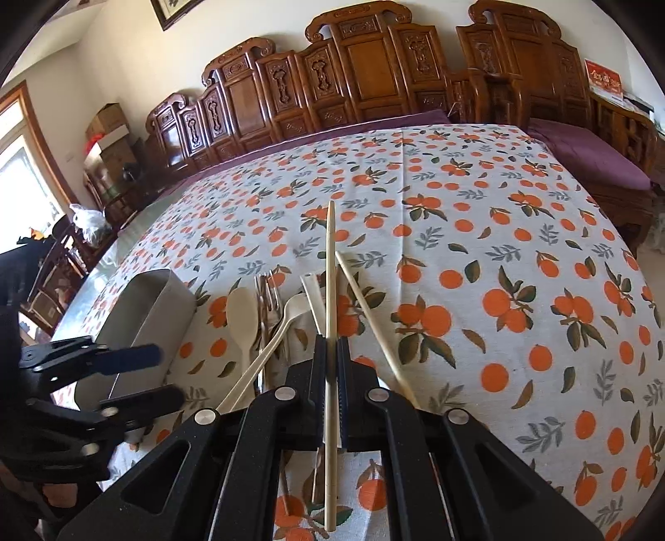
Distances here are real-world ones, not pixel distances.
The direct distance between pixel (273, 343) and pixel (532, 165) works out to 451 millimetres.
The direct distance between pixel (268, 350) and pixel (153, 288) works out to 240 millimetres.
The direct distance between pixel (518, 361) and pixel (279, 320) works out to 201 millimetres.
